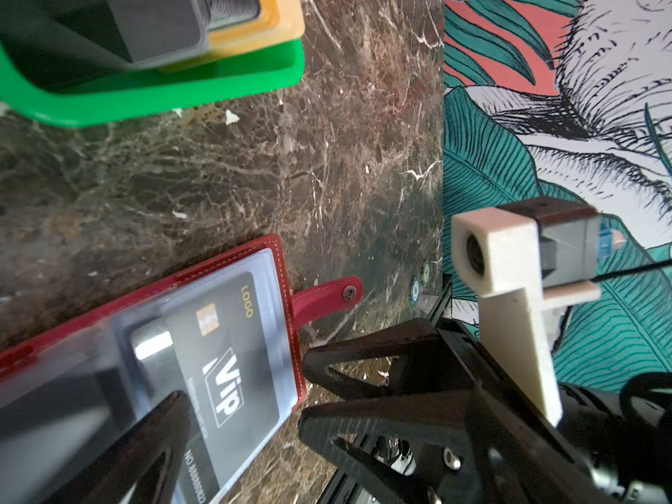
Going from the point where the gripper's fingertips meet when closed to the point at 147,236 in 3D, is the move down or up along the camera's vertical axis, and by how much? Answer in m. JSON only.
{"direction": "up", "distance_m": 0.054}

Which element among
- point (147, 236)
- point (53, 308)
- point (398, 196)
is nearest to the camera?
point (53, 308)

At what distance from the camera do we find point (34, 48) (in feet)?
0.208

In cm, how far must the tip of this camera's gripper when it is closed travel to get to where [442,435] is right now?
5.5

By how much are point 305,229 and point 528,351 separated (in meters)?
0.131

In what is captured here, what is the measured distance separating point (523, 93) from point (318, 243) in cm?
51.8

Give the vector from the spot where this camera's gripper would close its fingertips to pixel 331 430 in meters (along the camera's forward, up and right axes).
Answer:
(0.031, -0.025, 0.003)

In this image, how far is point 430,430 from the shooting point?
0.117 metres

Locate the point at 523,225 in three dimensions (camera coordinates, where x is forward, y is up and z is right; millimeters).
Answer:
(111, 10, 71)

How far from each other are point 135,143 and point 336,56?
0.527 ft

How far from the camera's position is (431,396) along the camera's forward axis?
128 millimetres

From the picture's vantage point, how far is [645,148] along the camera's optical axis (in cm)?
44.3

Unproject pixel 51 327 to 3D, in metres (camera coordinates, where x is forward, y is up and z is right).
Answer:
(0.082, -0.021, -0.086)

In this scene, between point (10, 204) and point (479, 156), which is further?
point (479, 156)

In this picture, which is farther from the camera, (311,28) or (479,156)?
(479,156)

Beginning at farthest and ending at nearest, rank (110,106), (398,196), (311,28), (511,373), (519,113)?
(519,113) → (398,196) → (311,28) → (511,373) → (110,106)

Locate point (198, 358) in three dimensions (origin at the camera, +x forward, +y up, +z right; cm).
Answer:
(11.4, -4.0, -5.7)

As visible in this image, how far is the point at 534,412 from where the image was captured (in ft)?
0.419

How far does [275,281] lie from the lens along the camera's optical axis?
15.1 cm

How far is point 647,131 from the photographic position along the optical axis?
1.437 feet

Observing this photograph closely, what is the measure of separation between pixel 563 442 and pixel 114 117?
184 mm

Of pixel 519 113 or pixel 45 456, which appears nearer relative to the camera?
pixel 45 456

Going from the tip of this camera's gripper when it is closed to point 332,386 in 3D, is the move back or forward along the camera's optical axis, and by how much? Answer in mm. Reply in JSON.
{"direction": "forward", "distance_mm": 72}

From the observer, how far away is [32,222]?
0.252ft

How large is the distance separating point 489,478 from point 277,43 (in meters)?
0.150

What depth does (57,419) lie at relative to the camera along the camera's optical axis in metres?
0.077

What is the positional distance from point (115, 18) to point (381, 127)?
243mm
